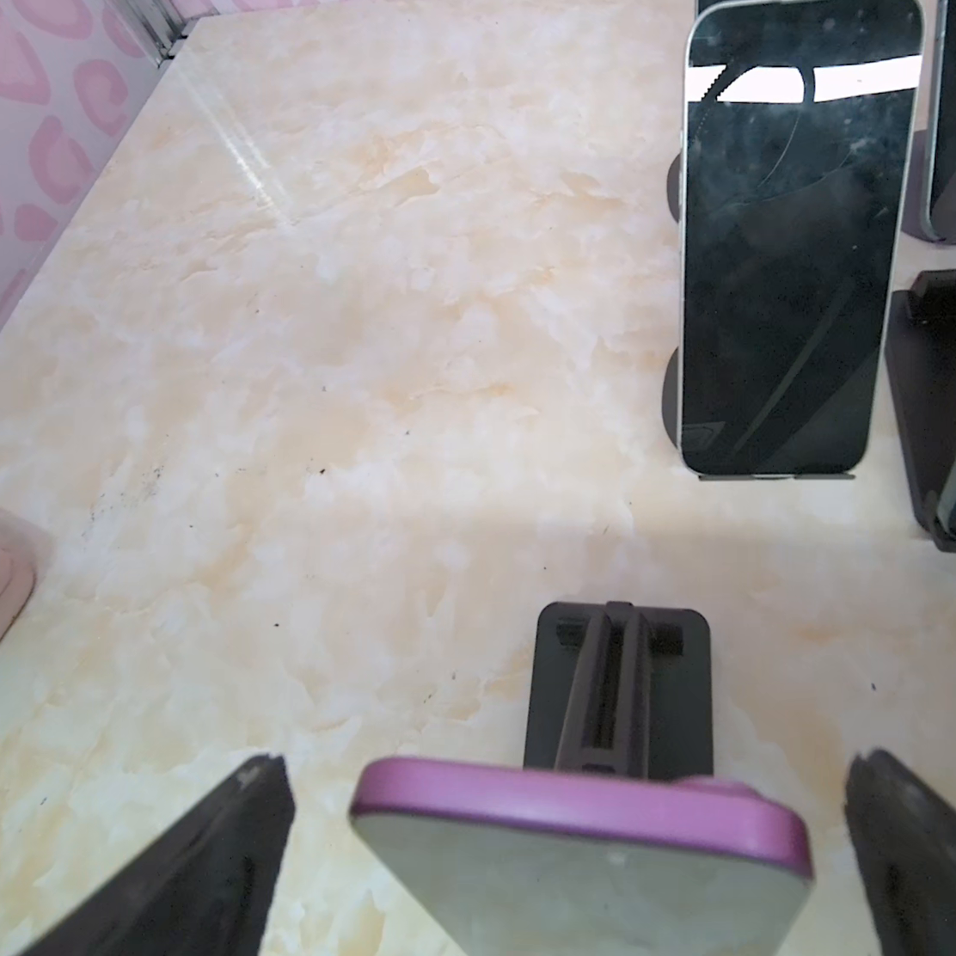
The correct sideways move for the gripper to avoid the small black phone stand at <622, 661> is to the left.
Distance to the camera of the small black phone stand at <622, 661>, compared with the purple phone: farther.
